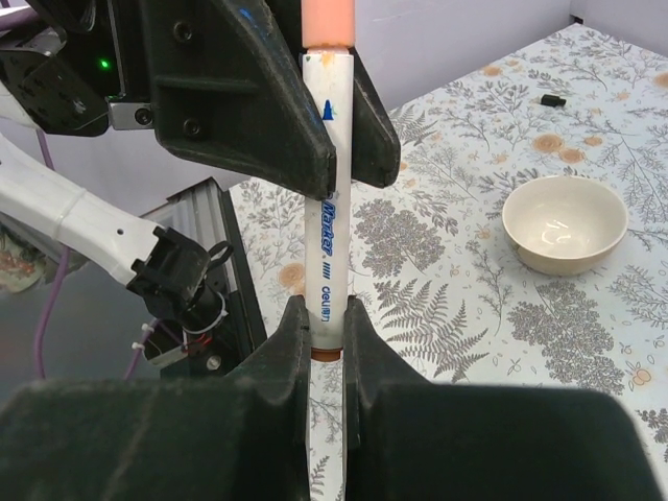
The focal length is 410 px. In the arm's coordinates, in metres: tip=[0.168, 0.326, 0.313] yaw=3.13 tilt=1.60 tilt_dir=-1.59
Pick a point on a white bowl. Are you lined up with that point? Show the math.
White bowl: at (565, 223)
Going straight down, the gripper lands at: (432, 490)
Gap right in the image ≈ 0.192 m
Gap up in the image ≈ 0.251 m
Image right, in the arm's axes = (cos(yaw), sin(yaw)) = (cos(3.13), sin(3.13)) = (-1.000, 0.012)
Image up, in the arm's axes = (-sin(yaw), cos(yaw)) = (-0.012, -1.000)
Move = gap right × image right + gap up × image up = 0.192 × (-1.000, 0.012) + 0.251 × (-0.012, -1.000) = (-0.195, -0.249) m
Target = tip + move = (0.168, 0.326) + (-0.195, -0.249) = (-0.027, 0.077) m
Distance to move = √((-0.195)² + (-0.249)²) = 0.316 m
Lined up (within 0.02 m)? 0.316 ≥ 0.02, so no
